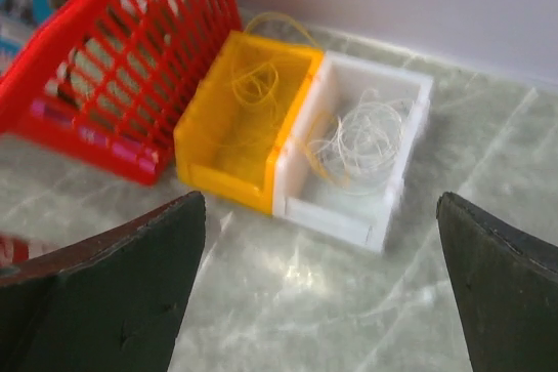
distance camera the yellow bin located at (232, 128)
about 50.4 centimetres
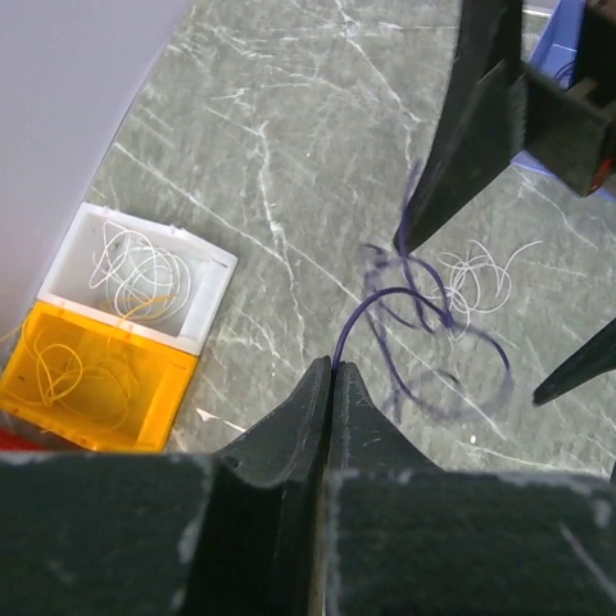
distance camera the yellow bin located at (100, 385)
about 59.2 centimetres
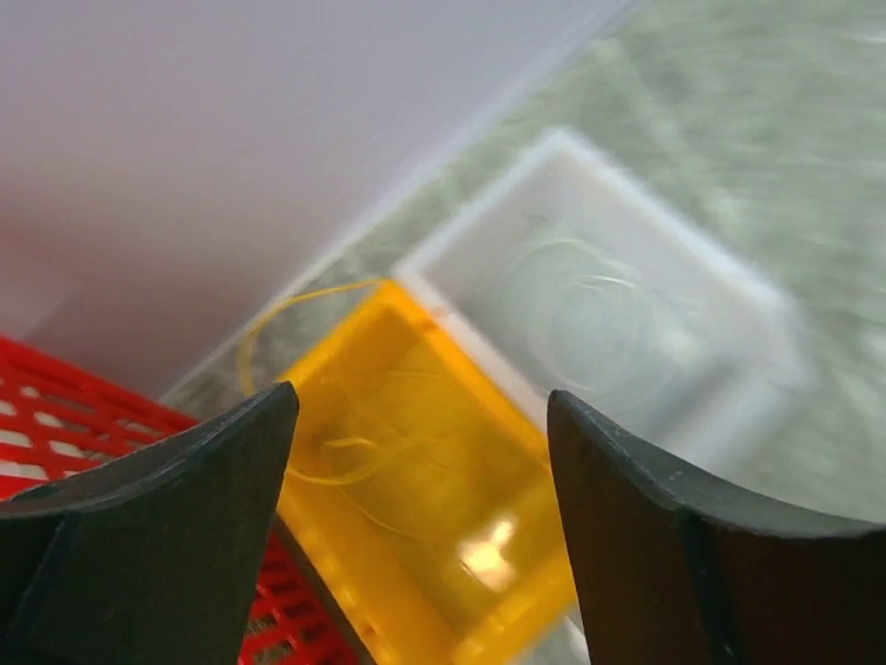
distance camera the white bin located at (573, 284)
about 33.6 centimetres
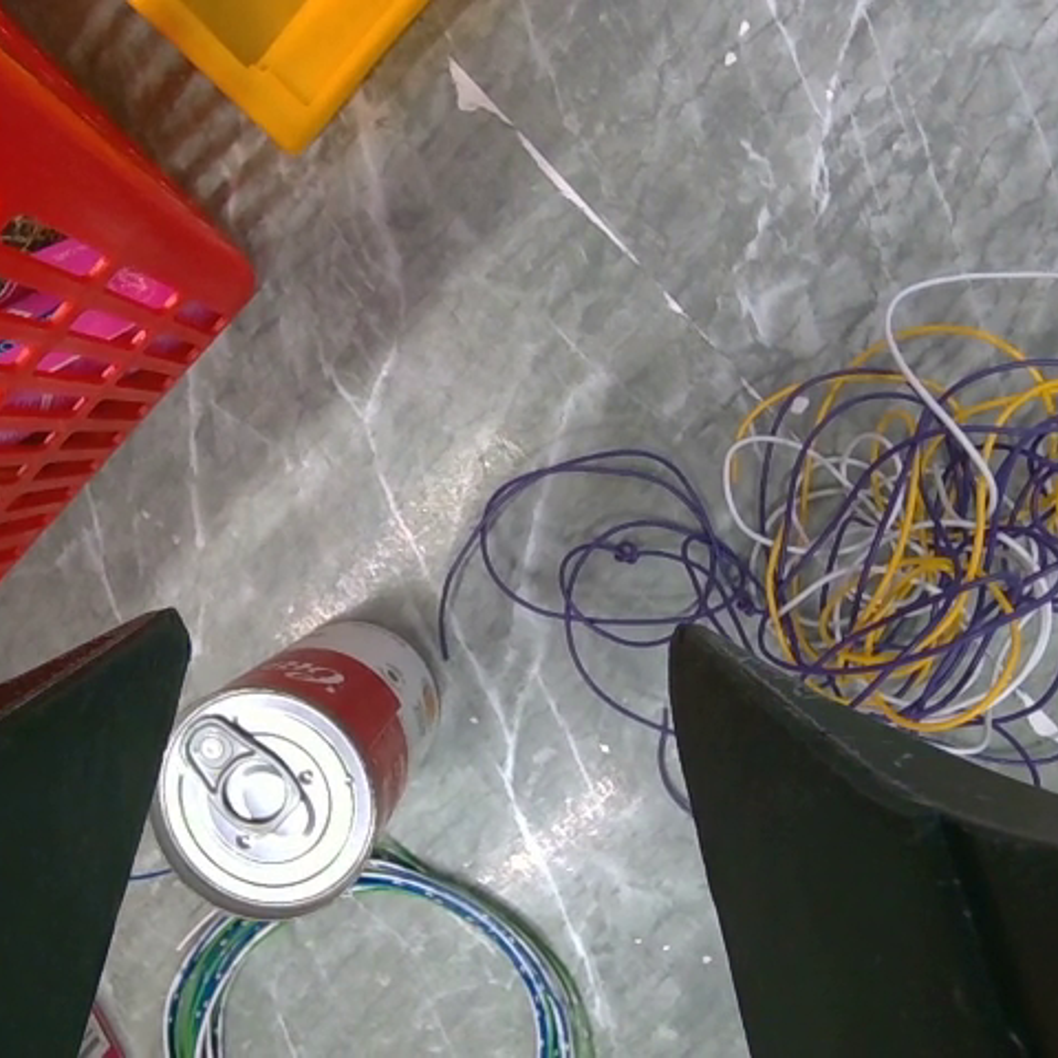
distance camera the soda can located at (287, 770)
about 23.9 centimetres
